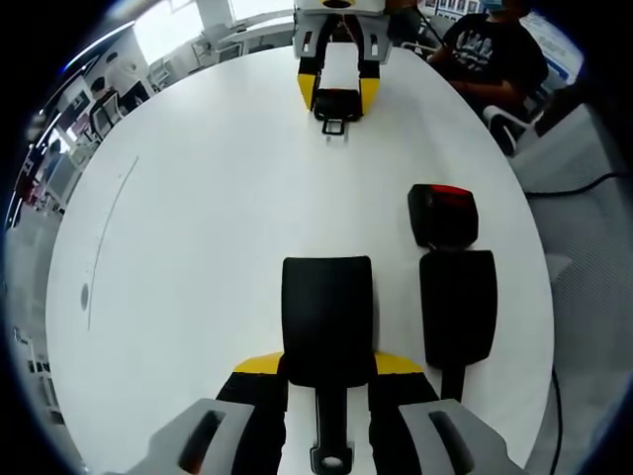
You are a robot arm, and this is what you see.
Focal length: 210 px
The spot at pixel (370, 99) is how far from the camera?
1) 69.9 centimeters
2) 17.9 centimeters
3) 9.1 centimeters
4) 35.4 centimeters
2) 17.9 centimeters
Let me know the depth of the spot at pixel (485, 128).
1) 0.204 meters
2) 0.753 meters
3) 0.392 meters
1) 0.204 meters
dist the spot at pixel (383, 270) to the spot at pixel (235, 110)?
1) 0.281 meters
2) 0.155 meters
1) 0.281 meters
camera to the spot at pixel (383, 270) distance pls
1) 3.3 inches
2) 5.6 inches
2) 5.6 inches
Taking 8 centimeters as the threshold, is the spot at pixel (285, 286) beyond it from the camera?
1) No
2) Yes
2) Yes
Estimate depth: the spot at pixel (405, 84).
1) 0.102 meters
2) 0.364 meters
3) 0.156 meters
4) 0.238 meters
4) 0.238 meters
